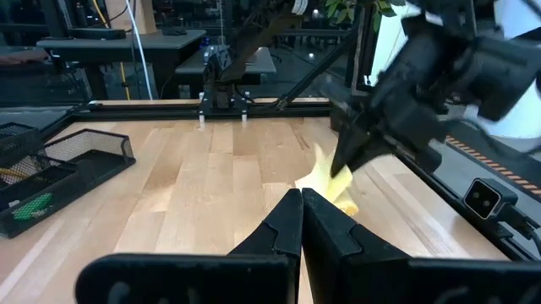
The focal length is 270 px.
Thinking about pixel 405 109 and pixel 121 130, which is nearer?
pixel 405 109

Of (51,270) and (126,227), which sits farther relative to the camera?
(126,227)

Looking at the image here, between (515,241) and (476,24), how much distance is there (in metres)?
0.269

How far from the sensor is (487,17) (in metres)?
0.284

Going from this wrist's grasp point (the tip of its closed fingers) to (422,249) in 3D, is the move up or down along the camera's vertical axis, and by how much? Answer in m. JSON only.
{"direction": "down", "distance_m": 0.098}

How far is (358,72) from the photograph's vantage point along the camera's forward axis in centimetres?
63.5

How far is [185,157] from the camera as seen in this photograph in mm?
523

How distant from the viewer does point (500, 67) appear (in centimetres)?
25.6

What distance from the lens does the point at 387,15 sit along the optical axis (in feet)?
1.788

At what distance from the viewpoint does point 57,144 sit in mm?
456

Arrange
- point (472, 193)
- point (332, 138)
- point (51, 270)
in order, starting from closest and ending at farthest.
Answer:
point (51, 270) < point (472, 193) < point (332, 138)

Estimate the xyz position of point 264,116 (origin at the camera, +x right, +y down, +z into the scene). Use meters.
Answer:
(-0.023, -0.100, 0.723)

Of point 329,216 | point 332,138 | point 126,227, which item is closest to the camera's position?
point 329,216

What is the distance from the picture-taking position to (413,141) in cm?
28.0

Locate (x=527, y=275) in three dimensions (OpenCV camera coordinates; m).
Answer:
(0.032, 0.015, 0.034)

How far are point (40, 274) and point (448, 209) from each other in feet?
1.724

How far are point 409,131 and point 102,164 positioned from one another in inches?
19.12

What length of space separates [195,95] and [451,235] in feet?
2.940

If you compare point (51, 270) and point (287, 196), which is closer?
point (287, 196)

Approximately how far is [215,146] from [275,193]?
202 mm

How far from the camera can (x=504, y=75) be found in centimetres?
25.4

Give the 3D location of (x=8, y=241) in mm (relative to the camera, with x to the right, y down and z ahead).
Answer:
(-318, 104, 326)

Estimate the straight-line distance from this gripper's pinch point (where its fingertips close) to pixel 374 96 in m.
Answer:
0.243

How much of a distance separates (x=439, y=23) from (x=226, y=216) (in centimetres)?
33.7

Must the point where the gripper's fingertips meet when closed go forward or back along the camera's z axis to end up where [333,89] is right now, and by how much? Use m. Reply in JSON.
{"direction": "forward", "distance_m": 0.186}

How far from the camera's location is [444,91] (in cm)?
29.0

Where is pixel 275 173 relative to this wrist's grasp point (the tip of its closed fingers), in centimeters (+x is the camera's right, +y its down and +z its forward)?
(-0.5, 1.4, 37.0)
